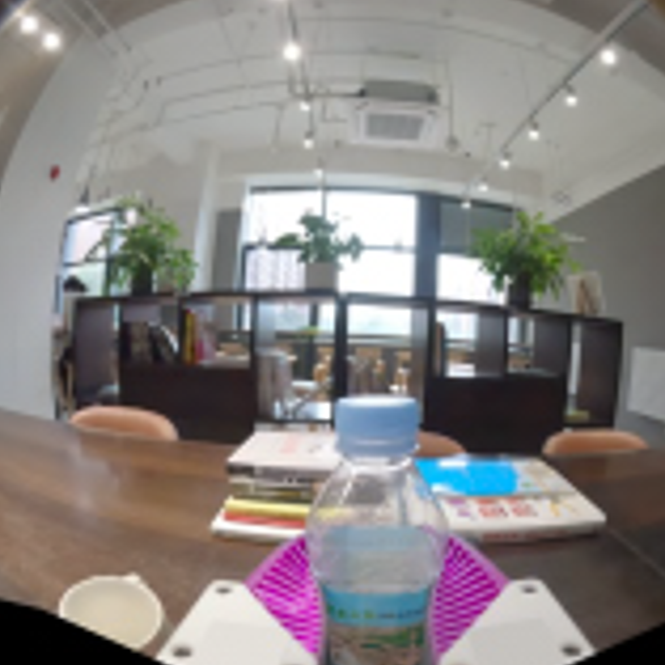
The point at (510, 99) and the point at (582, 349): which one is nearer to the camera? the point at (582, 349)
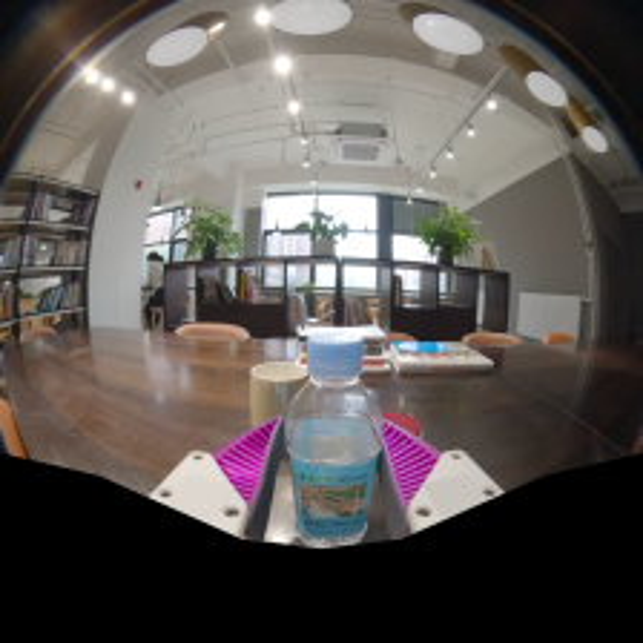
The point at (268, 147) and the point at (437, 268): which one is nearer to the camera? the point at (437, 268)
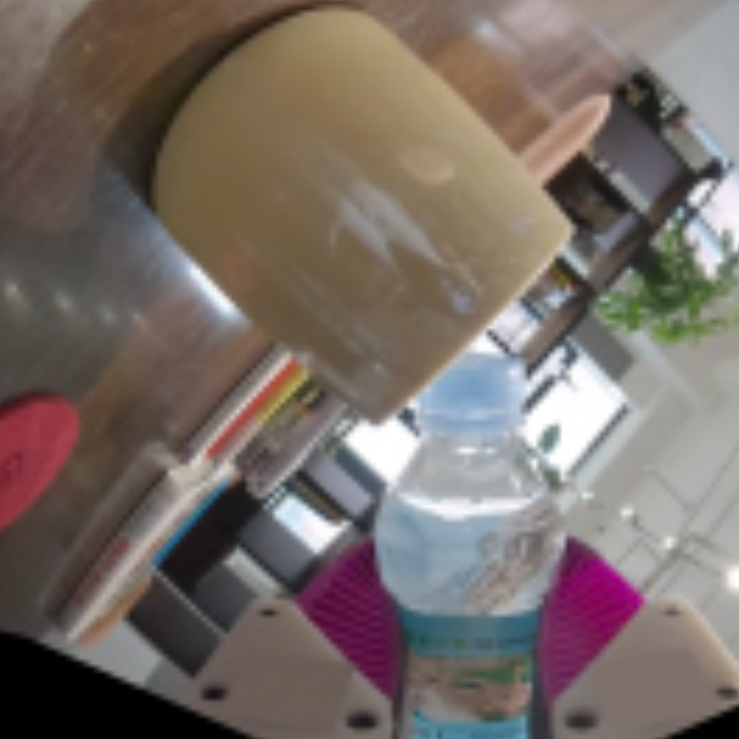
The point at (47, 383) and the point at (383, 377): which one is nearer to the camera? the point at (383, 377)
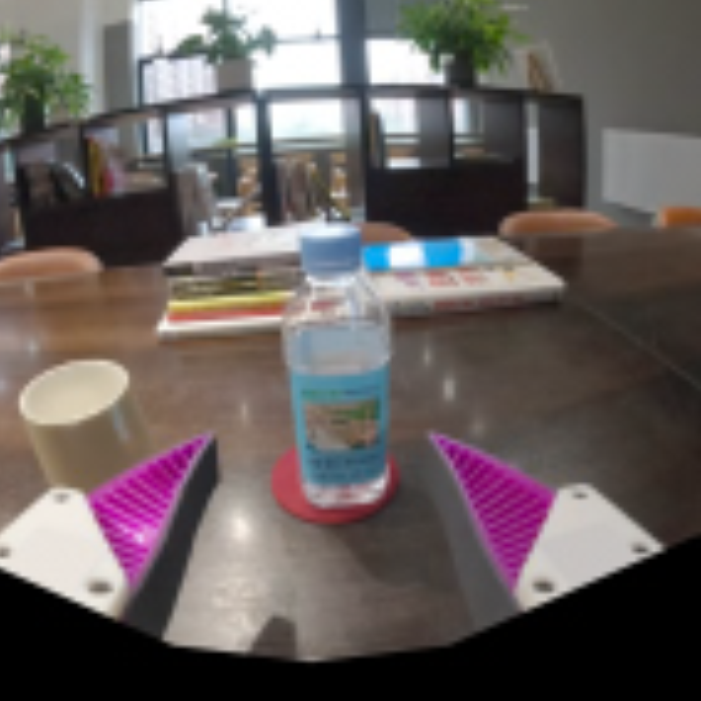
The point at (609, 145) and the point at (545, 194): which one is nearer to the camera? the point at (545, 194)
